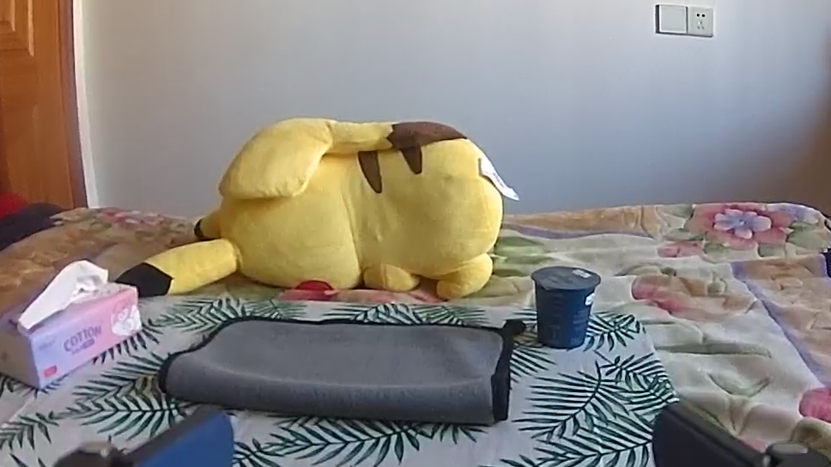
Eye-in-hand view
Please tell me the depth of the small dark blue cup located at 564,292 as seen from the camera. (in inches) Number only. -> 23.3
Grasp planning: width of the small dark blue cup located at 564,292 in inches? Number only. -> 2.1
Need the small dark blue cup located at 564,292's length. (in inches) Number only. -> 3.1
Taking depth into account, what's the distance between the small dark blue cup located at 564,292 and the pink tissue box located at 39,354 in inches? Number only. -> 19.6
